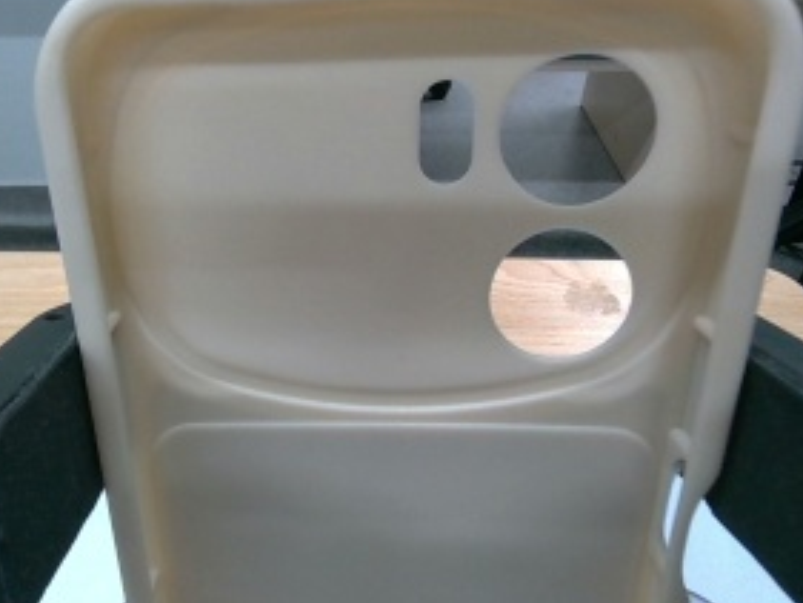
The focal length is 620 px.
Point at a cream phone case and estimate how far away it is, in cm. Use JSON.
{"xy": [401, 372], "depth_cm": 8.6}
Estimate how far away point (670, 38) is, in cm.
6.5
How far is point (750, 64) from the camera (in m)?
0.06
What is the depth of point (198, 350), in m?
0.09
